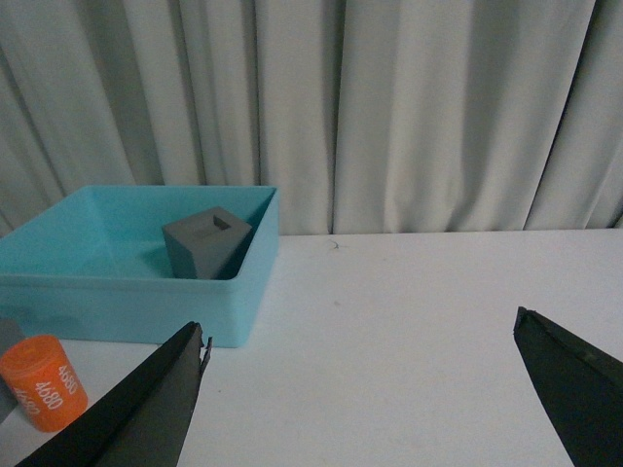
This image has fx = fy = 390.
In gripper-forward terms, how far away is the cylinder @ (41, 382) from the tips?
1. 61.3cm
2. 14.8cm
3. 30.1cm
2
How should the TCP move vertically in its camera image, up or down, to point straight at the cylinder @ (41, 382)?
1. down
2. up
1
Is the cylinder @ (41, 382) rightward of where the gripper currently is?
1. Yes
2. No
2
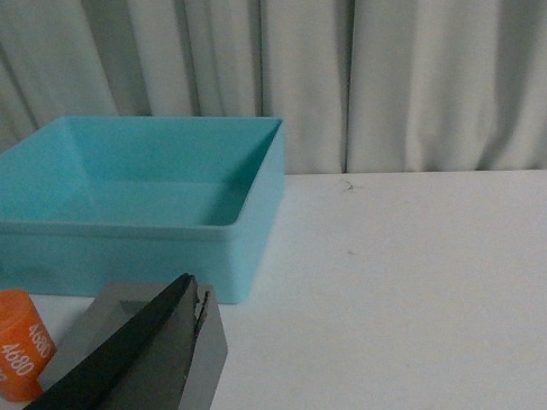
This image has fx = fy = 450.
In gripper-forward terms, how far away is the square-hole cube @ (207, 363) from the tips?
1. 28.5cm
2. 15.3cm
2
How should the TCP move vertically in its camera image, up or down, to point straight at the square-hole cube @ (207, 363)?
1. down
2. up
1
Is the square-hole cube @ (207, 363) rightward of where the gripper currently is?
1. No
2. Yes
1
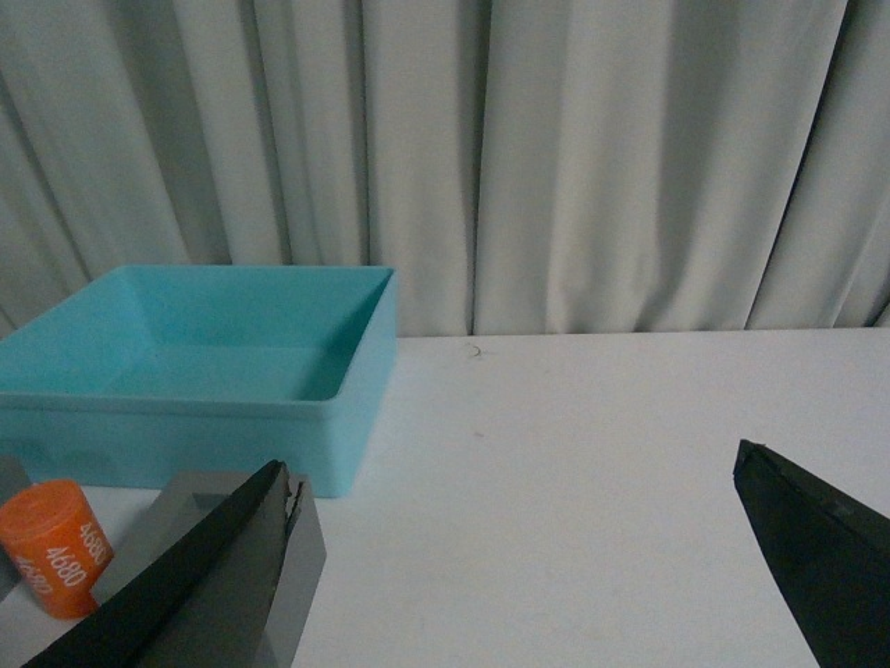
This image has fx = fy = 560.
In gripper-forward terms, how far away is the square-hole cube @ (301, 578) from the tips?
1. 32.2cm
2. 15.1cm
2
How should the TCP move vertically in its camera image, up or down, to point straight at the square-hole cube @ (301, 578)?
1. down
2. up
1
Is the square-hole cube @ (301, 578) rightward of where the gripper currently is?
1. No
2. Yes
1
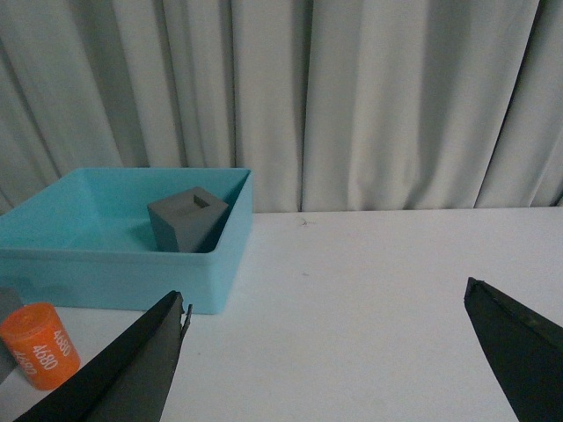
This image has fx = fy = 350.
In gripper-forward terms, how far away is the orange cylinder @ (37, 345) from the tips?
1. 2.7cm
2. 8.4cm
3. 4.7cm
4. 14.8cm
4
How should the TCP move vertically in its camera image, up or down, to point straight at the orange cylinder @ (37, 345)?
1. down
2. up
1
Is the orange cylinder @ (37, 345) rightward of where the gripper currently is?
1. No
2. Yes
1
